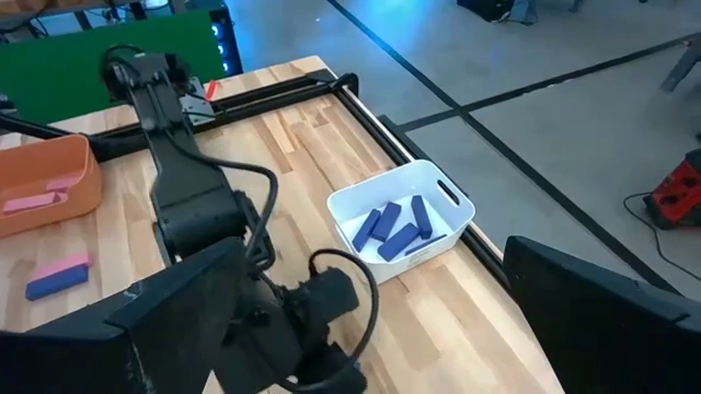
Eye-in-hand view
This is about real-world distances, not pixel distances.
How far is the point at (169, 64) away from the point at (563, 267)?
0.42 m
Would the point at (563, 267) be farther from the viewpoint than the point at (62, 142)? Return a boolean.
false
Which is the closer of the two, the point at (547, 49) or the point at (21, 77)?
the point at (21, 77)
